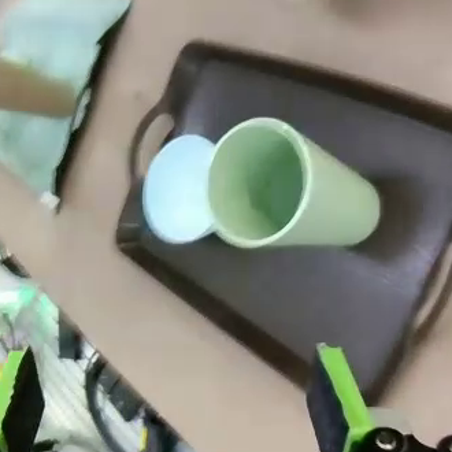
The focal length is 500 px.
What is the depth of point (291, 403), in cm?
46.7
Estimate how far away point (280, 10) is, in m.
0.519
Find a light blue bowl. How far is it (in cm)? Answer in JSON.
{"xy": [176, 185], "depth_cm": 52.7}
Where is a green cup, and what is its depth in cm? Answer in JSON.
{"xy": [281, 192], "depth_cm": 41.1}
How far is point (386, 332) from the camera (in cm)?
40.5
